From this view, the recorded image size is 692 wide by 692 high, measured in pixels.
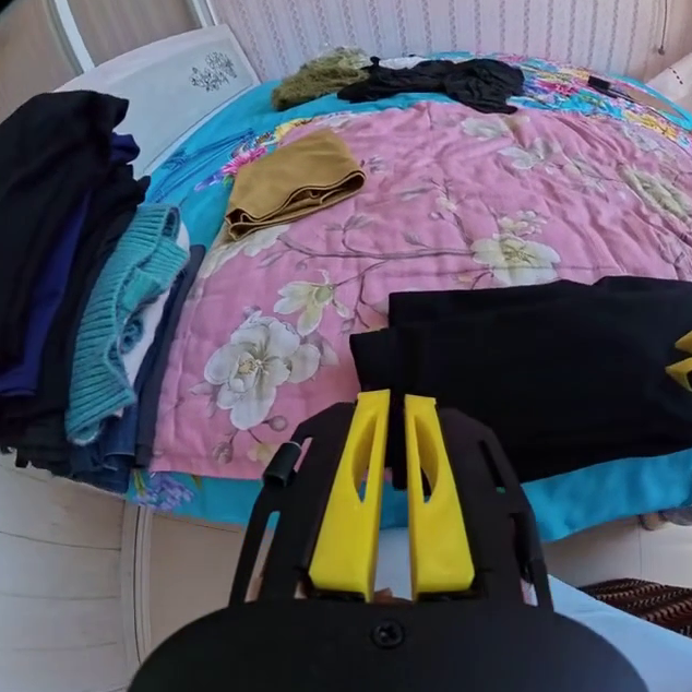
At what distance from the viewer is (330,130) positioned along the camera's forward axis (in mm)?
658

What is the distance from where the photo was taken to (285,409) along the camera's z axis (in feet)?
1.02

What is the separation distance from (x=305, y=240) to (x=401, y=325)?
224 millimetres

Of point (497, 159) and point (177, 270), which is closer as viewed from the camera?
point (177, 270)

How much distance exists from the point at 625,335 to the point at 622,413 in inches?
3.06

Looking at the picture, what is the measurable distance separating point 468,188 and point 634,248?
0.879 feet

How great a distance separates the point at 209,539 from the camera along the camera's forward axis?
894 mm

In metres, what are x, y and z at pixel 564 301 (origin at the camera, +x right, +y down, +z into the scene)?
(0.212, -0.051, 0.253)

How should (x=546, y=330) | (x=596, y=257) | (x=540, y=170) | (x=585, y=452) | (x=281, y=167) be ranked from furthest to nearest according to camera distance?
(x=281, y=167) → (x=540, y=170) → (x=596, y=257) → (x=546, y=330) → (x=585, y=452)

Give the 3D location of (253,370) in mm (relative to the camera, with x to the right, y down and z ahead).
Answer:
(-104, 25, 340)

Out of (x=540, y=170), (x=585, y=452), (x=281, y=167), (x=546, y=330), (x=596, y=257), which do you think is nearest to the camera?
(x=585, y=452)

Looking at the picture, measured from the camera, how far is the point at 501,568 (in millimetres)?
50

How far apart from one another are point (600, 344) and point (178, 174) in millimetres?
1207

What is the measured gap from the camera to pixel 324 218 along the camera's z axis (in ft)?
1.53

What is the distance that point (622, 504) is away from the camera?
0.22 metres

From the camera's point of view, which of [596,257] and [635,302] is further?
[596,257]

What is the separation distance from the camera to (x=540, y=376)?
0.23 metres

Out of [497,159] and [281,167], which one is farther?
[281,167]

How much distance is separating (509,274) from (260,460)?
0.35 m

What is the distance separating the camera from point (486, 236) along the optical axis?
35.9 centimetres

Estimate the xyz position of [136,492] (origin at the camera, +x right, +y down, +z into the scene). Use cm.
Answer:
(-33.3, 20.6, 38.4)

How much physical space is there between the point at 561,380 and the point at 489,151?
50.5cm

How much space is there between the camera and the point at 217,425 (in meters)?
0.33
